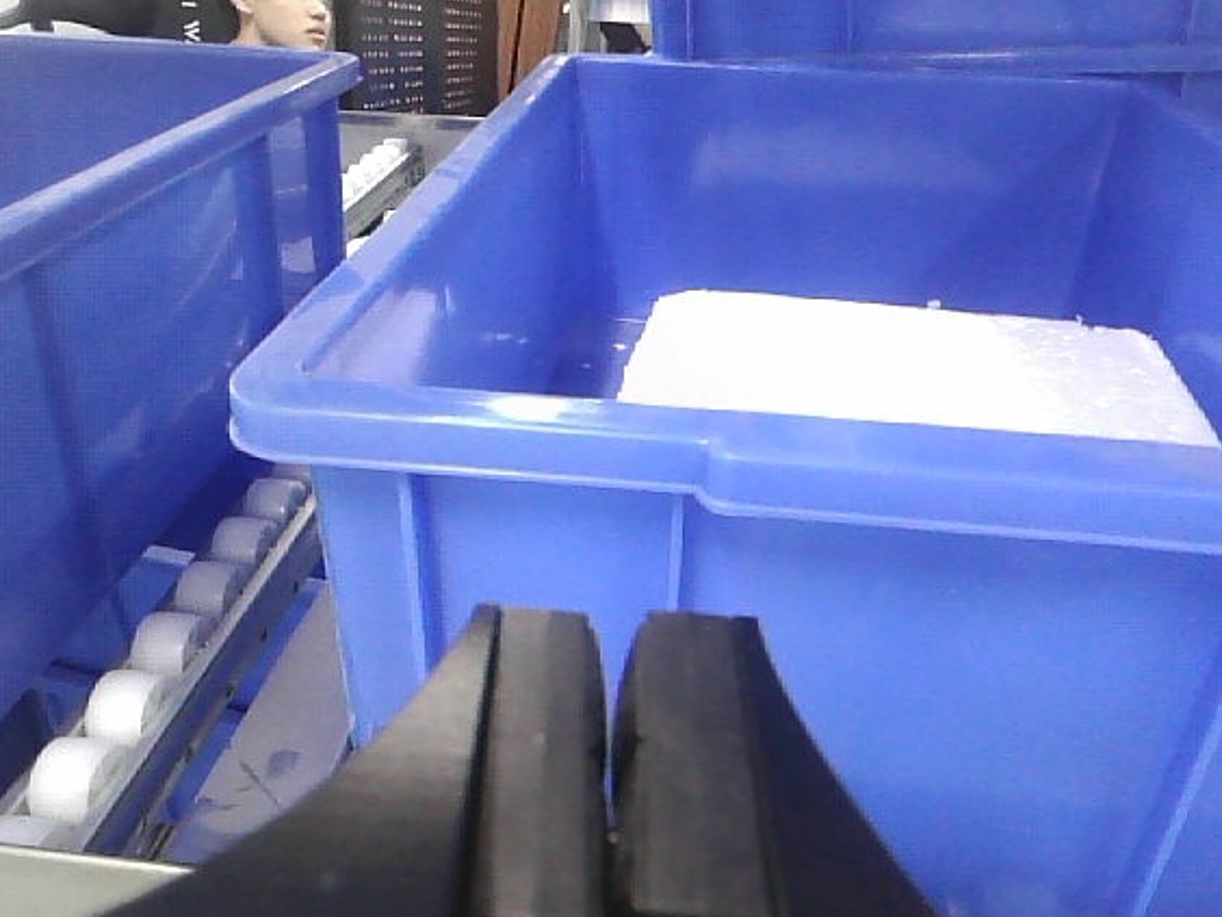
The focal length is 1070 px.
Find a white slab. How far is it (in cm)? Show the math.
Pixel: (911, 369)
Edges: (635, 344), (1186, 386)
Apparent span = √((1186 - 635)² + (386 - 344)²) = 553 px
Physical span ≈ 24.4 cm
Depth = focal length × physical span / apparent span = 1070 × 24.4 / 553 = 47.2 cm
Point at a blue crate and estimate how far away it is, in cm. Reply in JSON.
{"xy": [826, 562], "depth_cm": 26.2}
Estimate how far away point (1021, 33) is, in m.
0.618
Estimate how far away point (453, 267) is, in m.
0.399
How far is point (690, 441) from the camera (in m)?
0.235
